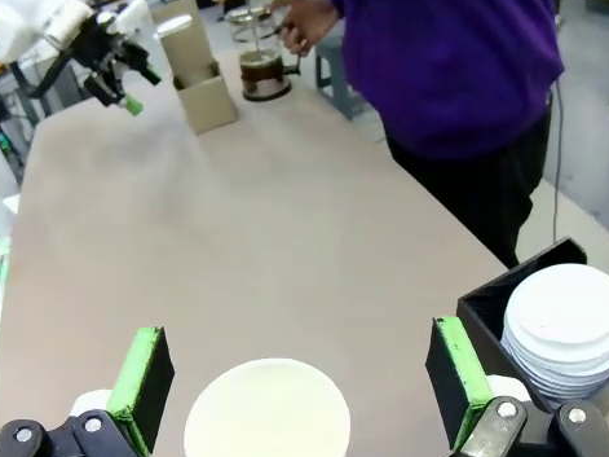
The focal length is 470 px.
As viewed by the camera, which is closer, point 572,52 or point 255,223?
point 255,223

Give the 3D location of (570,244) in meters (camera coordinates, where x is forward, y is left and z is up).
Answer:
(0.319, -0.202, -0.013)

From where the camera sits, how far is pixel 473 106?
593 millimetres

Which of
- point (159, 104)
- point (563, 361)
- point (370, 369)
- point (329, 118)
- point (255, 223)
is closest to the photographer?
point (563, 361)

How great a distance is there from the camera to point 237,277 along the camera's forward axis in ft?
1.796

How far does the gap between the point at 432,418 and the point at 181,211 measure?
17.51 inches

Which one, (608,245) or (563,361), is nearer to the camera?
(563,361)

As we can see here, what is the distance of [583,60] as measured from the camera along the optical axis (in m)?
2.765

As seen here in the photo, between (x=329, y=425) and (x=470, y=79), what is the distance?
0.481 meters

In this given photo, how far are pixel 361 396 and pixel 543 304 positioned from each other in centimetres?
19.7

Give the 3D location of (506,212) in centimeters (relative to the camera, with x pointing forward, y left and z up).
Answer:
(73.1, -33.3, 2.4)

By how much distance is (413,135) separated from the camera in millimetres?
680

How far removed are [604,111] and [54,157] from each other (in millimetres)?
2686

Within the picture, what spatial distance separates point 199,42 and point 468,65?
48.1 cm

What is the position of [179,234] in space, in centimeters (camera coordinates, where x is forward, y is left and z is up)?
(62.2, 16.9, -0.9)

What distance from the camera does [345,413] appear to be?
9.25 inches

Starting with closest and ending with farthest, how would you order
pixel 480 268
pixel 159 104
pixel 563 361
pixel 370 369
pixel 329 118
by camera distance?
pixel 563 361, pixel 370 369, pixel 480 268, pixel 329 118, pixel 159 104

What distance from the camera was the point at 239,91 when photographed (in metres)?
0.933

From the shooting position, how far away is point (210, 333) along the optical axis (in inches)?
19.37

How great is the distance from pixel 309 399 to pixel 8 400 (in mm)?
404

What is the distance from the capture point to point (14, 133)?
214.1 cm

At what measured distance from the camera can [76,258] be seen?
621mm
